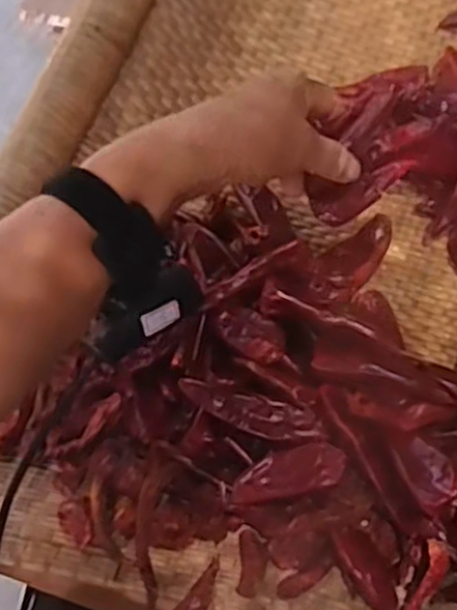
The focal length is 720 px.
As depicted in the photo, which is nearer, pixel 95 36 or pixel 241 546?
pixel 241 546

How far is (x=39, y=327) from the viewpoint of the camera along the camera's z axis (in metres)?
0.349

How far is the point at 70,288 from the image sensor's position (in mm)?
355

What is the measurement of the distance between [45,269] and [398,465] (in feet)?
0.747

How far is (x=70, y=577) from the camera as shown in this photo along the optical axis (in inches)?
16.28

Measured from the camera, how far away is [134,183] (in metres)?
0.376

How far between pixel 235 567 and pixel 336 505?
7.1 cm

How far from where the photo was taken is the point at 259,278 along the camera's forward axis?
1.559ft

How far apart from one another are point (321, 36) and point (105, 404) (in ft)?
1.206

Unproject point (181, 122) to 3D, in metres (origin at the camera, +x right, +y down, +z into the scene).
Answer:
(-0.022, -0.090, 0.383)

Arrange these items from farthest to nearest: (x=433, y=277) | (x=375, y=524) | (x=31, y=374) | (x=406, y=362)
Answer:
1. (x=433, y=277)
2. (x=406, y=362)
3. (x=375, y=524)
4. (x=31, y=374)

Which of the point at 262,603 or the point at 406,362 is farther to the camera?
the point at 406,362

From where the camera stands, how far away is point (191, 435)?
0.454 metres

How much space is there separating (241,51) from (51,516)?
400 mm

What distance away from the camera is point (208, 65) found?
613 millimetres

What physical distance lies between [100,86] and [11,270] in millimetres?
252

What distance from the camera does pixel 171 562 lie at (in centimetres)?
42.2

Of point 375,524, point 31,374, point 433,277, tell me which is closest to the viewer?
point 31,374

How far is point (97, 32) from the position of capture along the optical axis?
0.551 metres

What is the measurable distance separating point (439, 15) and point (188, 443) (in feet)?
1.375

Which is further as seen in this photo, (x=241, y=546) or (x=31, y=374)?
(x=241, y=546)

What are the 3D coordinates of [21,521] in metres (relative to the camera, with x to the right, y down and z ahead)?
(-0.123, 0.130, 0.435)

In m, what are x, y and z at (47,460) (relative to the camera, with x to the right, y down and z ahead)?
(-0.115, 0.100, 0.466)
